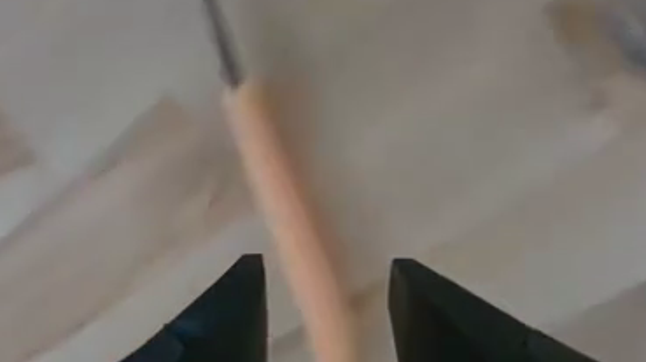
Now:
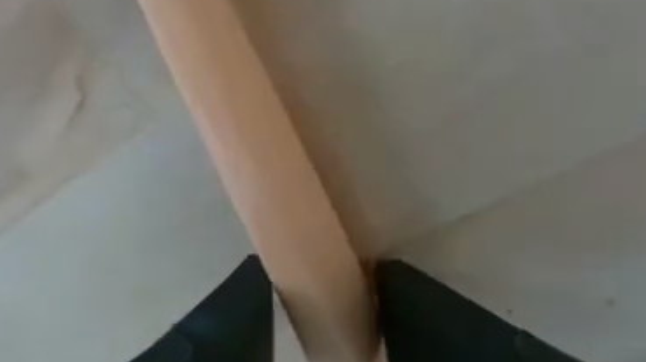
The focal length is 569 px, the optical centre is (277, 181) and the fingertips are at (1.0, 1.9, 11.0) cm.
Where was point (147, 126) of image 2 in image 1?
[249, 213]
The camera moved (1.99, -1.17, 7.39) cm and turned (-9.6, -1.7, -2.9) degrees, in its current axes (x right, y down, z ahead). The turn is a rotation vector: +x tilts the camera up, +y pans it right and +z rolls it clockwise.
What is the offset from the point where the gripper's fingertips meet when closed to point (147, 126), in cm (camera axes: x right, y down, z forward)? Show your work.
Same point in image 1: (249, 213)
Lens distortion: small
Without the rotation = (249, 213) rotated by (9.6, 1.7, 2.9) degrees = (267, 116)
Parallax in x = 267 − 147 = 120 px
Pixels from centre = 267 − 277 = -10 px
Depth = (focal length × move right − pixels from centre × move ahead) / parallax = (569 × 1.99 − (-10) × 7.39) / 120 = (1132.31 − (-73.9)) / 120 = 1206.21 / 120 = 10.1 cm
Right of the camera = (x − centre x) × depth / focal length = (147 − 277) × 10.1 / 569 = -2.3 cm
Down from the camera = (y − centre y) × depth / focal length = (126 − 181) × 10.1 / 569 = -1.0 cm
Offset = (right, down, depth) − fingertips = (-2.3, -1.0, 10.1) − (1.0, 1.9, 11.0) = (-3.3, -2.9, -0.9) cm
Would closing now pinch that exact spot? no
